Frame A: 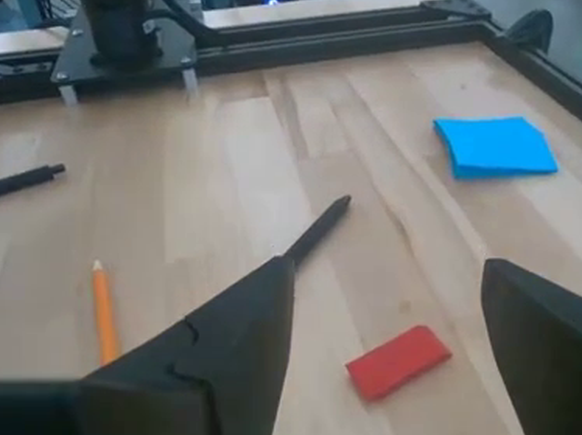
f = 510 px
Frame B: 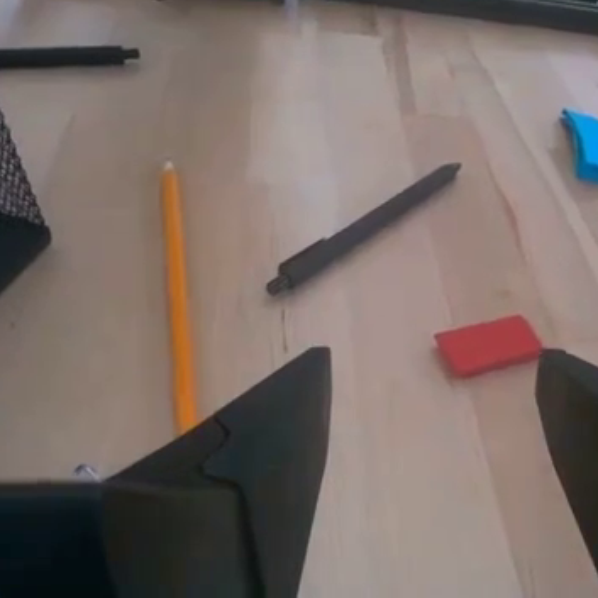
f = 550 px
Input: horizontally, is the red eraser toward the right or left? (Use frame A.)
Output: Right
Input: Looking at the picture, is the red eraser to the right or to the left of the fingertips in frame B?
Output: Right
